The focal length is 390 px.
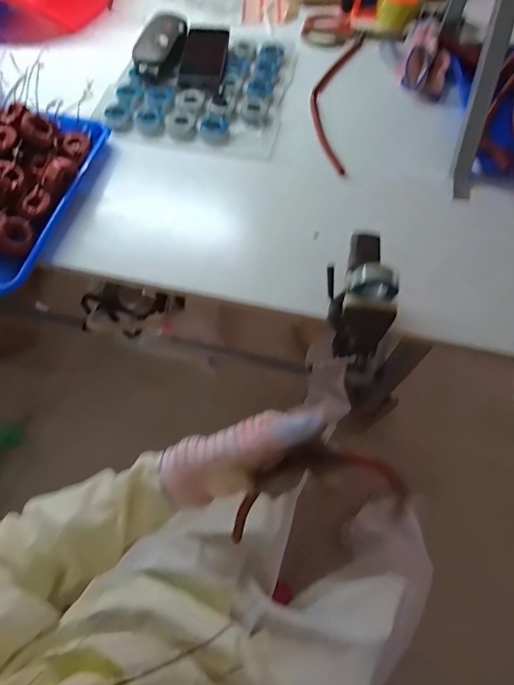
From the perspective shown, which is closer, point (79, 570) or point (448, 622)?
point (79, 570)

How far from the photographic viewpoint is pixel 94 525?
0.350 m

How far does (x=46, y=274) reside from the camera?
4.185 ft

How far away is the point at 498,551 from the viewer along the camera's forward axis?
0.896m

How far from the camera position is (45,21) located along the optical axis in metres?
0.735

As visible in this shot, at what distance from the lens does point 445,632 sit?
896 mm

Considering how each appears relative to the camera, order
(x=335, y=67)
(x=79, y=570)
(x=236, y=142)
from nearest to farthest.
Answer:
(x=79, y=570) < (x=236, y=142) < (x=335, y=67)

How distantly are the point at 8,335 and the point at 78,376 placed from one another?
10.37 inches

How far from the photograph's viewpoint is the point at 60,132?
1.909 feet

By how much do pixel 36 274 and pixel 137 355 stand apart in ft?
1.365

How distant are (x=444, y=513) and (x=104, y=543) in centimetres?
99.6

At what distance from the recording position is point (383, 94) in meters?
0.675

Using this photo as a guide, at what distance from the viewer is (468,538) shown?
975 millimetres

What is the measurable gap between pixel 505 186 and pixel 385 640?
637 mm

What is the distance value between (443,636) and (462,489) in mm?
343

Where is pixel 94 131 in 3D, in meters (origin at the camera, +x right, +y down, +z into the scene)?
(-0.247, -0.320, 0.597)

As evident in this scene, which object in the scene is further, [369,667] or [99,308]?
[99,308]

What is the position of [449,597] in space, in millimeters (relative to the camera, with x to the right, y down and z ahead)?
(455, 602, 932)

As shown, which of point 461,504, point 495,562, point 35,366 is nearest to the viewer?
point 495,562

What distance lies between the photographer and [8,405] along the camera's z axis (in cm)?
122.6

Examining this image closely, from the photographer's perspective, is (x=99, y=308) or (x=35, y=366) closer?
(x=99, y=308)

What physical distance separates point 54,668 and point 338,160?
639 mm

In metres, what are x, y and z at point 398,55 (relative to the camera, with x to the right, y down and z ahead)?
(0.258, -0.522, 0.717)
